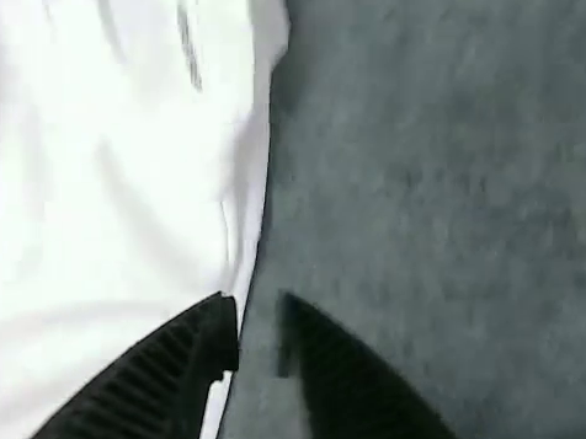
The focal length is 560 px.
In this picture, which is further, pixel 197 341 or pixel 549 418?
pixel 549 418

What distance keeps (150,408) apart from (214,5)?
0.16 meters

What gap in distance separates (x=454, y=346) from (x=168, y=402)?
16.9 cm

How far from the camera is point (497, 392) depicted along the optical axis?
234 millimetres

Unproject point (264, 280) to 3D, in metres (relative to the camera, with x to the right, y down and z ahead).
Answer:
(-0.012, 0.025, 0.228)

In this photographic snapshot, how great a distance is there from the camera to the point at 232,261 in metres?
0.23

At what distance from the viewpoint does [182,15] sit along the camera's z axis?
21.0cm

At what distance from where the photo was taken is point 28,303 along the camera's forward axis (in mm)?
219

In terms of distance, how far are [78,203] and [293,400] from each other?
11.9 centimetres

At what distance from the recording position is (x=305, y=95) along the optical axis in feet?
0.73

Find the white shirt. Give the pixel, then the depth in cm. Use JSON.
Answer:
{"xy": [70, 167], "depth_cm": 21.6}

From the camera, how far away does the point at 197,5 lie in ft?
0.68

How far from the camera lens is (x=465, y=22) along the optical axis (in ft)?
0.74

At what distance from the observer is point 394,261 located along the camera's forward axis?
233mm

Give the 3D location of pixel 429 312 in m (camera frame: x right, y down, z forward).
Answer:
(0.057, 0.039, 0.236)

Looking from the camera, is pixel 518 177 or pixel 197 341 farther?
pixel 518 177
